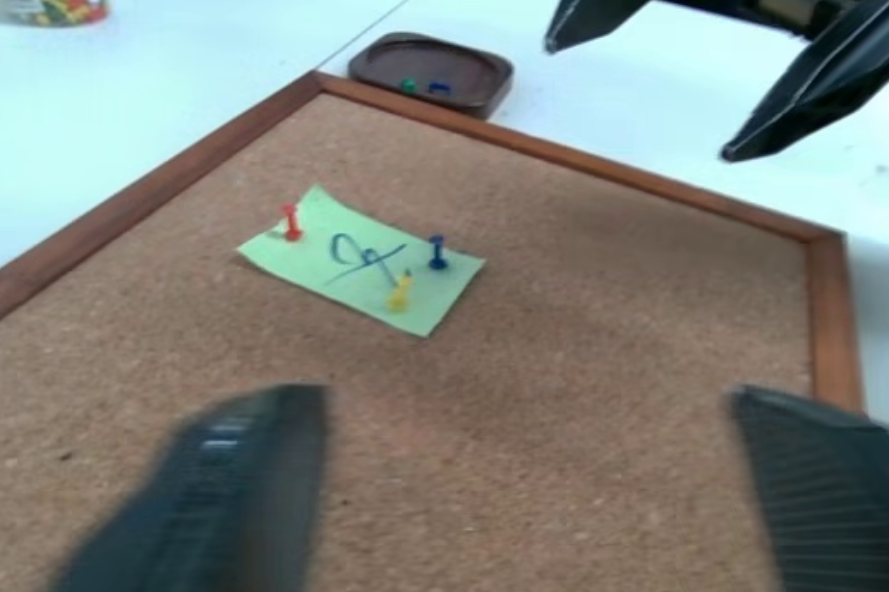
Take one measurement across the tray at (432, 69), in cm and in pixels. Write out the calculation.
Real span ~ 9.2 cm
Edges: (364, 49), (507, 92)
Span in the image = sqrt((507 - 364)**2 + (92 - 49)**2) = 149 px
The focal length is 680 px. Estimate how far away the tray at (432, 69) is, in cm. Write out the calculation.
Depth = focal length * real span / span in the image = 680 * 9.2 / 149 = 42.0 cm
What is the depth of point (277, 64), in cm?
40.1
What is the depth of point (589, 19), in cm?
21.0
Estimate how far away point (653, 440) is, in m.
0.22
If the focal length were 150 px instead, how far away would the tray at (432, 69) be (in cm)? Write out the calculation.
Depth = focal length * real span / span in the image = 150 * 9.2 / 149 = 9.3 cm
